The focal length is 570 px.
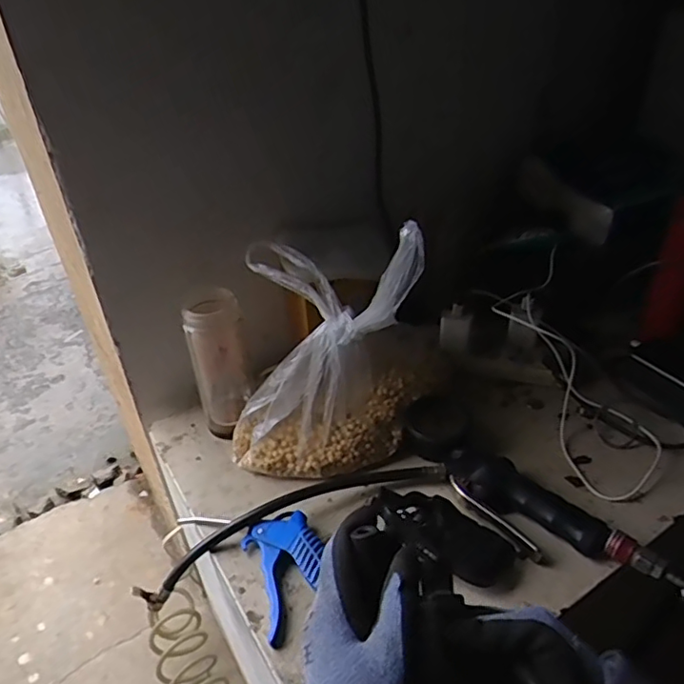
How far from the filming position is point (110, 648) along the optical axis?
90.5cm

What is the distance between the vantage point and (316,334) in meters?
0.584

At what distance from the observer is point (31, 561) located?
1.044 meters

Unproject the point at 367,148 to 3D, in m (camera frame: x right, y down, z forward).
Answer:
(0.030, -0.228, 0.670)

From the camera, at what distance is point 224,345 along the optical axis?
0.637 m

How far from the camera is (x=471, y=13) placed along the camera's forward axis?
681mm

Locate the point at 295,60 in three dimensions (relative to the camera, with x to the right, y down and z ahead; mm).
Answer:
(-51, -313, 634)

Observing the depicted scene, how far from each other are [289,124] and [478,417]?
40.6 centimetres

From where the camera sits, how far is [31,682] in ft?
2.865

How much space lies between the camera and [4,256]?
6.923ft

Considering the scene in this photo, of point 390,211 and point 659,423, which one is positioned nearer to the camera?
point 659,423

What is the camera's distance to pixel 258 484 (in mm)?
619

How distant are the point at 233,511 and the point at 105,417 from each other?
0.903m

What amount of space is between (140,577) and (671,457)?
0.871 meters

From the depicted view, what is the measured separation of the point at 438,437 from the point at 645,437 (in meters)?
0.224

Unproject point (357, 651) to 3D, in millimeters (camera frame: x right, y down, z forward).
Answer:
(9, 173, 320)

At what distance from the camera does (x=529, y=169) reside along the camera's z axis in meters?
0.749

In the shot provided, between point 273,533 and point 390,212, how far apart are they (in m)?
0.416

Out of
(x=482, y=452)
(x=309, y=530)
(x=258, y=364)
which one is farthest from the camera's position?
(x=258, y=364)

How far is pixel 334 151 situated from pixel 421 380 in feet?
0.944

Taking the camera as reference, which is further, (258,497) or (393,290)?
(258,497)

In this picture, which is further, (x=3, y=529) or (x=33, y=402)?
(x=33, y=402)

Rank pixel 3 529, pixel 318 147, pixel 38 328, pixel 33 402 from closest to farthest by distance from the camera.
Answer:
pixel 318 147
pixel 3 529
pixel 33 402
pixel 38 328
